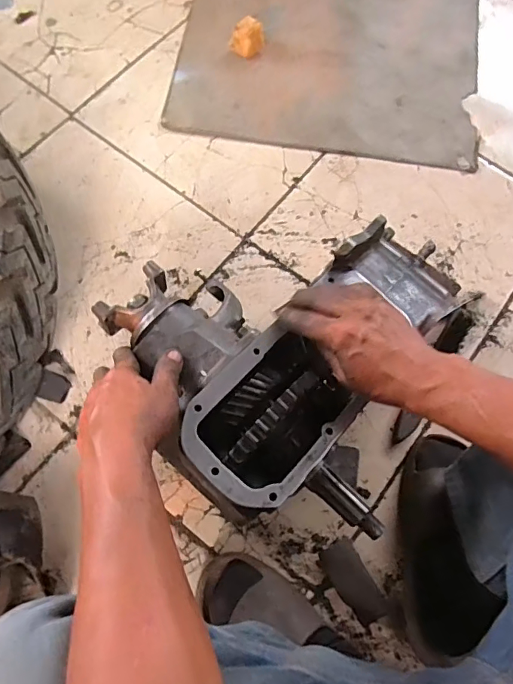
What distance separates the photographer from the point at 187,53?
0.91m

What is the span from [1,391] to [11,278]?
13.4cm

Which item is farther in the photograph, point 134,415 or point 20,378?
point 20,378

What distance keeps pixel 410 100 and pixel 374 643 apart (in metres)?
0.90

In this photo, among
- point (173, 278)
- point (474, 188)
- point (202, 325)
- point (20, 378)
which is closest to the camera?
point (202, 325)

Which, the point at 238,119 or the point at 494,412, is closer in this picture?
the point at 494,412

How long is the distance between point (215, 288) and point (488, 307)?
0.44 meters

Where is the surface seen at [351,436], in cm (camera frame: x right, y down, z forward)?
(14.0, 13.8, 70.0)

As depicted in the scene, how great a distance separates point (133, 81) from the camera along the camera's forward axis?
2.926 feet

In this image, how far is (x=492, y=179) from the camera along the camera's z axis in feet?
2.77

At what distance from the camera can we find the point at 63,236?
0.77 m

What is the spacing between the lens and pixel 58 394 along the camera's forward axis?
69.0 cm

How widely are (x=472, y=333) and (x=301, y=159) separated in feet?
1.36

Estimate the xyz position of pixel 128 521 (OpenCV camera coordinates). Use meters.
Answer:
(-0.083, 0.116, 0.310)

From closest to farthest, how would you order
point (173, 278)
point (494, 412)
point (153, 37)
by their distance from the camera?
point (494, 412)
point (173, 278)
point (153, 37)

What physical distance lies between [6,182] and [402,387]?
53.6cm

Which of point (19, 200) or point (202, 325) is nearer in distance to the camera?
point (202, 325)

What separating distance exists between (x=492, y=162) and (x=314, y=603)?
78.2cm

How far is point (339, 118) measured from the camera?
87.9cm

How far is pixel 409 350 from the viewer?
41.2 cm

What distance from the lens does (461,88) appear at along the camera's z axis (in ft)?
3.00

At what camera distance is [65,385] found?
697mm

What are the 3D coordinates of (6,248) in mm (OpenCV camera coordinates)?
(-291, -109, 556)
